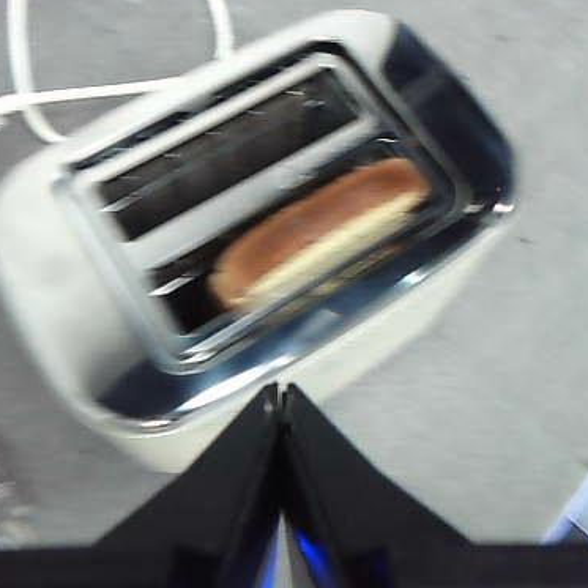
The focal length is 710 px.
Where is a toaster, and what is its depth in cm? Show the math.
Location: (104, 230)
Endpoints: (27, 350), (489, 118)
Size in pixels = √((489 - 27)² + (350 - 118)²) = 517 px
Actual size ≈ 25.1 cm
Depth = focal length × actual size / size in pixels = 710 × 25.1 / 517 = 34.5 cm
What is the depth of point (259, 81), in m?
0.38
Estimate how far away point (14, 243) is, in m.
0.33
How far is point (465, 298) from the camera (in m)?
0.52
